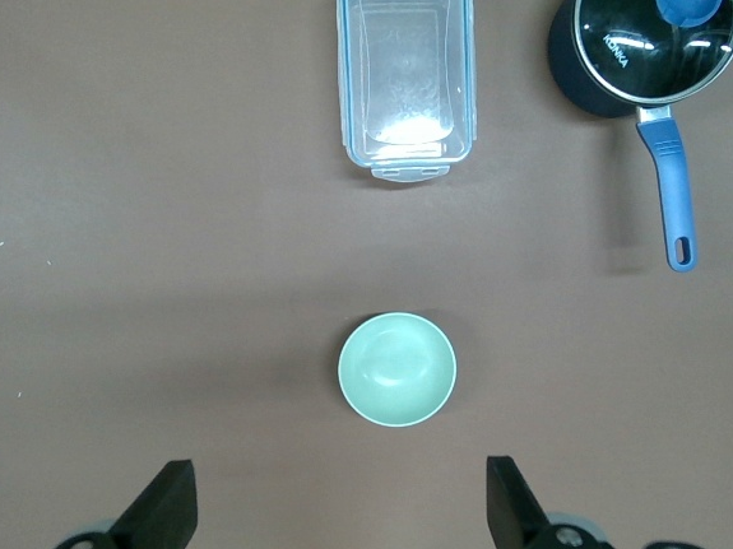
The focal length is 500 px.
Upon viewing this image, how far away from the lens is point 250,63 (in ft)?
1.876

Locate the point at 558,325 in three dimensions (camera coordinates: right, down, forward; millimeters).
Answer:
(239, 64, 607)

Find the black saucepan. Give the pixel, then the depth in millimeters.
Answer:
(646,43), 518 millimeters

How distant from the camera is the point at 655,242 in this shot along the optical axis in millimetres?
595

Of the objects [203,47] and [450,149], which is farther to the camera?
[203,47]

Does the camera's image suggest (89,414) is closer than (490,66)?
No

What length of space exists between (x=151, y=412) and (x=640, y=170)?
0.670m

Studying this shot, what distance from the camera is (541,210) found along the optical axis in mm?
592

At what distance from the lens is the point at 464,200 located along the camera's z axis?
1.939 ft

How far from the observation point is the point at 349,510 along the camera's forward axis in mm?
631

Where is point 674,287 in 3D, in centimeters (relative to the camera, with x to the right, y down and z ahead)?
(38.2, 1.6, 60.0)

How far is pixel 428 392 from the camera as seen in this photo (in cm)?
59.0

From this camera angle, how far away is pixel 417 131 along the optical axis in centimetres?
51.5

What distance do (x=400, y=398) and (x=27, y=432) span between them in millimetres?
472

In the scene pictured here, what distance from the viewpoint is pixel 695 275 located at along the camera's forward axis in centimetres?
59.9

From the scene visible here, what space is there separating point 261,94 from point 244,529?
544 millimetres

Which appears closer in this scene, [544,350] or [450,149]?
[450,149]

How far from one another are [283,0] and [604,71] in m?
0.362
